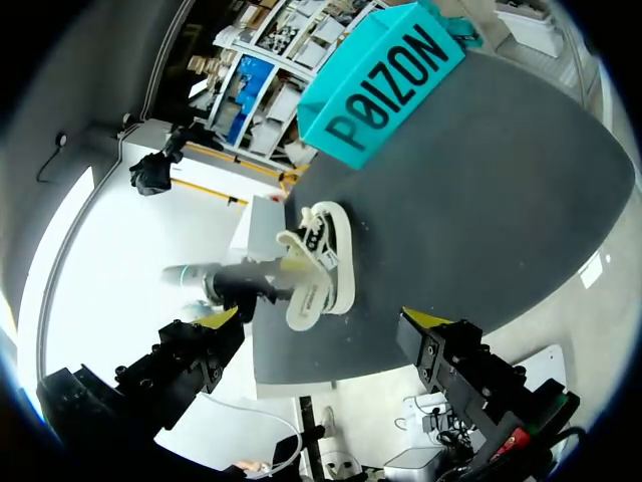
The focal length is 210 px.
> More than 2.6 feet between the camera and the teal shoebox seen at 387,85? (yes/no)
No.
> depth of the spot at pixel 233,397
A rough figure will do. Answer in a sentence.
I'd say 4 feet.
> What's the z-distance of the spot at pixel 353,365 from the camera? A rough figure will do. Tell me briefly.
Maybe 1 foot.
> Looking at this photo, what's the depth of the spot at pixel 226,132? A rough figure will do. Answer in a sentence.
I'd estimate 8 feet.
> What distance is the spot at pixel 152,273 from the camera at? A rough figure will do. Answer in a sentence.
It's 4 feet away.
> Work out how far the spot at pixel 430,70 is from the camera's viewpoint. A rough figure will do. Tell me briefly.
About 1 foot from the camera.
